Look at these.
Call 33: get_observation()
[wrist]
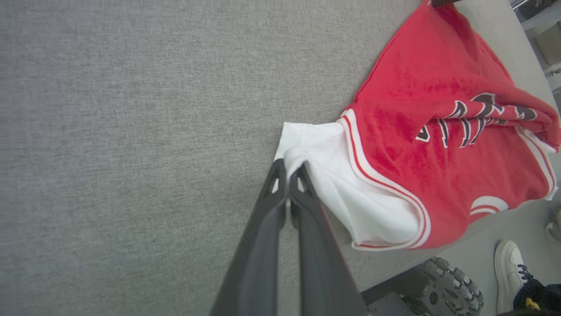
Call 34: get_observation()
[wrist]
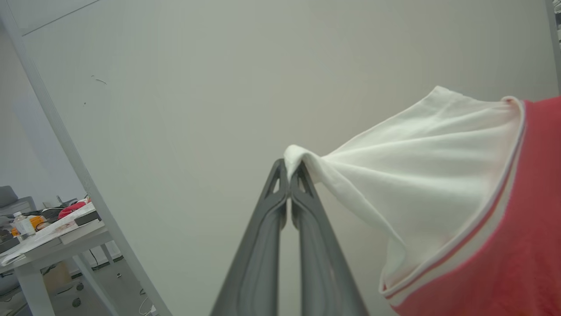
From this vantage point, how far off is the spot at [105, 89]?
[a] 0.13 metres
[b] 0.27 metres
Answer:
[b] 0.27 metres
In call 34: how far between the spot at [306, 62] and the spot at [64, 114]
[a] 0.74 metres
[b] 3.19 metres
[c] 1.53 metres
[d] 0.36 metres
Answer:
[d] 0.36 metres
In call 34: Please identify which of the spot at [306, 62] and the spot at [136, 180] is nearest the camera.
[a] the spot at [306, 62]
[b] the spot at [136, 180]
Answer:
[b] the spot at [136, 180]
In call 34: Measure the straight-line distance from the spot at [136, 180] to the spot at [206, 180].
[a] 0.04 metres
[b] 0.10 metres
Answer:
[b] 0.10 metres
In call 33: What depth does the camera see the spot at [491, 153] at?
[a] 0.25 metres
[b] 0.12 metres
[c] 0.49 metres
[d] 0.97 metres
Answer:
[a] 0.25 metres
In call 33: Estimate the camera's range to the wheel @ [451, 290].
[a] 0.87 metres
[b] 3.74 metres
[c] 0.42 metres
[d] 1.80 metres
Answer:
[c] 0.42 metres
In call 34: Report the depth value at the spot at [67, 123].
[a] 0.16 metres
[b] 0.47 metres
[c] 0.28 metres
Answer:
[c] 0.28 metres
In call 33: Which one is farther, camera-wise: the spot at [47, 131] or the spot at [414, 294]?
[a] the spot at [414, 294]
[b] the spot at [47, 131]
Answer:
[a] the spot at [414, 294]
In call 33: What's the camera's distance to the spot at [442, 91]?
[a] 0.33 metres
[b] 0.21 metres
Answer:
[b] 0.21 metres
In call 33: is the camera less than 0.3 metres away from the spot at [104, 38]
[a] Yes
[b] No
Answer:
[a] Yes
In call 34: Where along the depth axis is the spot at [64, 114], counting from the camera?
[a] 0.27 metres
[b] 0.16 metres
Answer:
[a] 0.27 metres
